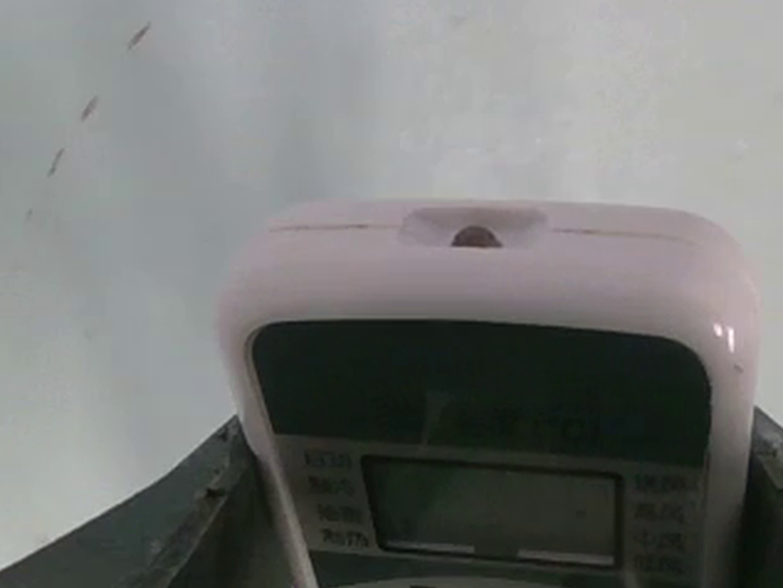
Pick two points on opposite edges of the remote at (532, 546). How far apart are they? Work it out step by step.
Physical size ≈ 4.9 cm
Endpoints: (285, 546), (734, 546)
Size in pixels = 734 − 285 = 449 px
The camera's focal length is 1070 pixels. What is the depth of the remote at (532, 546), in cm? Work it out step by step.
Depth = focal length × physical size / size in pixels = 1070 × 4.9 / 449 = 11.7 cm
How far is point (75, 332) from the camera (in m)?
0.195
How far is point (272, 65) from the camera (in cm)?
19.6
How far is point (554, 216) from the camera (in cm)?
10.0
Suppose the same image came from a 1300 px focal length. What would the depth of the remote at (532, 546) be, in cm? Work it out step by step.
Depth = focal length × physical size / size in pixels = 1300 × 4.9 / 449 = 14.2 cm
